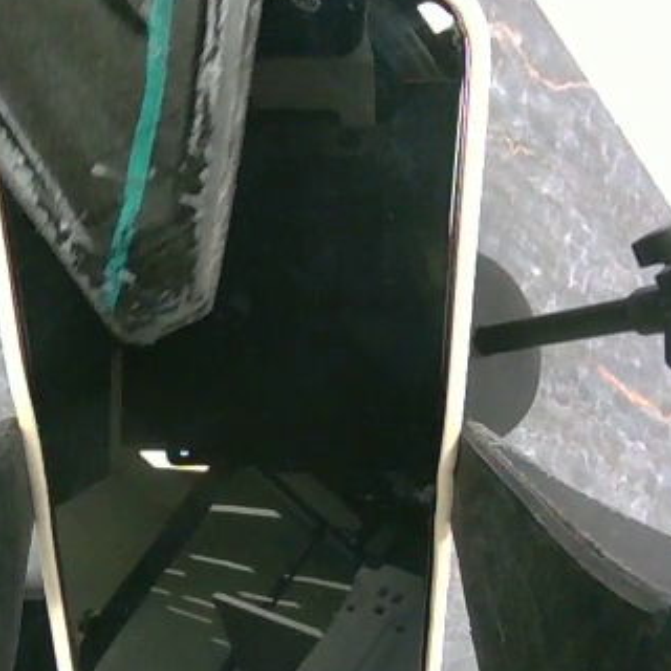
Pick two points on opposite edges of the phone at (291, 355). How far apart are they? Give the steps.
Physical span ≈ 7.3 cm
Edge pixels: (5, 355), (466, 355)
Apparent span = 466 − 5 = 461 px
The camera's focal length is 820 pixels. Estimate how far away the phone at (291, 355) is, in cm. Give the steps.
Depth = focal length × physical span ÷ apparent span = 820 × 7.3 ÷ 461 = 13.0 cm
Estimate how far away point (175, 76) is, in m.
0.088
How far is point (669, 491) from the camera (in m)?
0.556
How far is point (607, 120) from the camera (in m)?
0.591
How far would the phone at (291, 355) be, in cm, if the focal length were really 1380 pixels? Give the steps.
Depth = focal length × physical span ÷ apparent span = 1380 × 7.3 ÷ 461 = 21.9 cm
